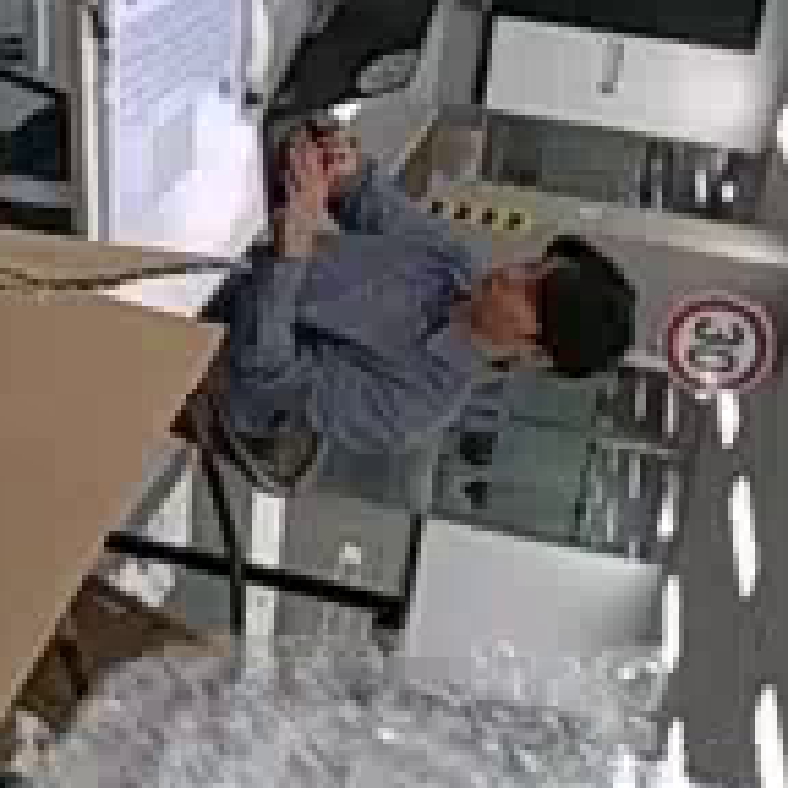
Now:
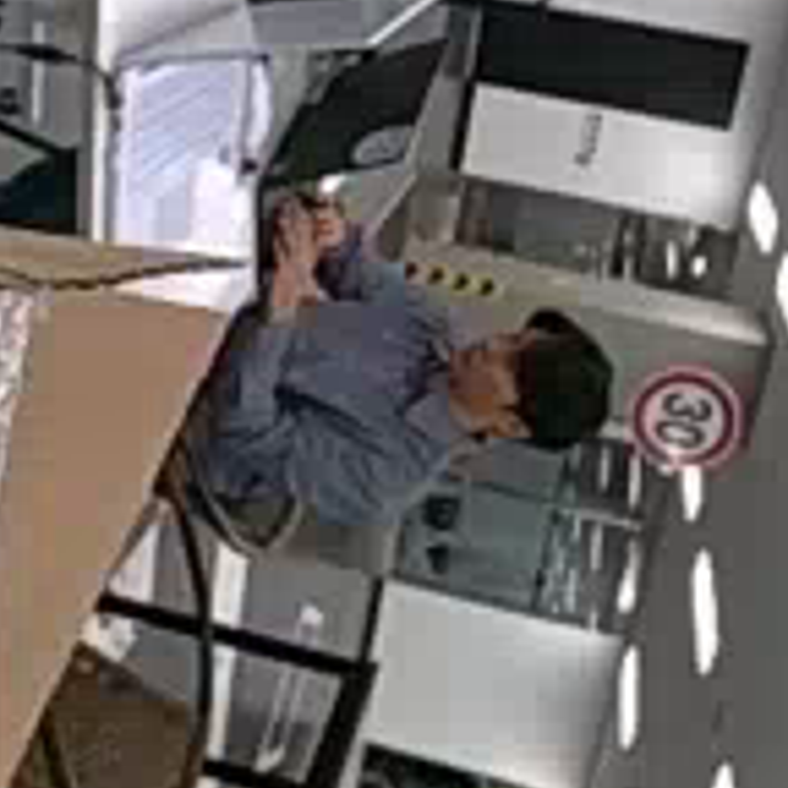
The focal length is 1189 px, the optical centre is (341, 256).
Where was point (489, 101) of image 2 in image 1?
[509, 33]
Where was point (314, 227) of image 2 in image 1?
[323, 155]
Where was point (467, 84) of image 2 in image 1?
[487, 17]
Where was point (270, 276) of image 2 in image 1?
[281, 211]
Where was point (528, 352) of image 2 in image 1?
[548, 281]
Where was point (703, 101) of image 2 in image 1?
[726, 23]
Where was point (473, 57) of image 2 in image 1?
out of view
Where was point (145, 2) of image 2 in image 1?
out of view
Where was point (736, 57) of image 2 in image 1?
out of view
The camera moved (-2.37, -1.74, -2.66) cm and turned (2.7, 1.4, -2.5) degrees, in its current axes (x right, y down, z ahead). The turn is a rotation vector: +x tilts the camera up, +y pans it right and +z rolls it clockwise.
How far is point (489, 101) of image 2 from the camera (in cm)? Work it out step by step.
Match in image 1: (509, 33)
Lens distortion: small
Corrected for the turn = (509, 33) rotated by (-2.7, -1.4, 2.5) degrees = (487, 98)
Disparity in y = 98 − 101 = -3 px, too small to triangulate
Depth by eye ≈ 979.5 cm
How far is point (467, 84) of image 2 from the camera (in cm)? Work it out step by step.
Match in image 1: (487, 17)
Lens distortion: small
Corrected for the turn = (487, 17) rotated by (-2.7, -1.4, 2.5) degrees = (465, 81)
Disparity in y = 81 − 84 = -3 px, too small to triangulate
Depth by eye ≈ 981.8 cm
